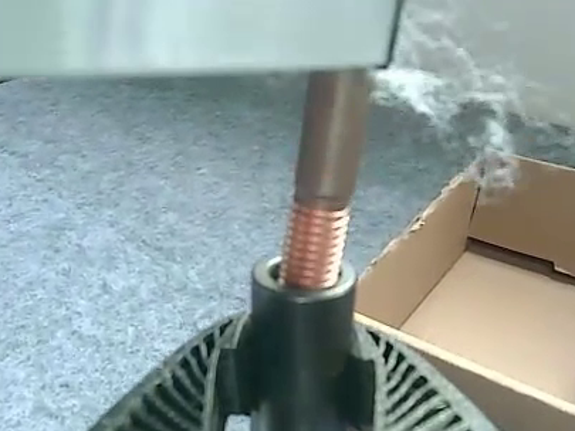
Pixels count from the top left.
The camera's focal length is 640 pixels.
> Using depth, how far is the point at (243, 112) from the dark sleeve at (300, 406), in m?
0.457 m
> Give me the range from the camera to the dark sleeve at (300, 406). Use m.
0.111 m
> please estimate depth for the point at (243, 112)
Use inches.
21.7 in
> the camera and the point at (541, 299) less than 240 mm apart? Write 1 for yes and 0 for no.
0
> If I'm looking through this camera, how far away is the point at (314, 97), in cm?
10.0 cm
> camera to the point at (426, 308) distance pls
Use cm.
31.5 cm
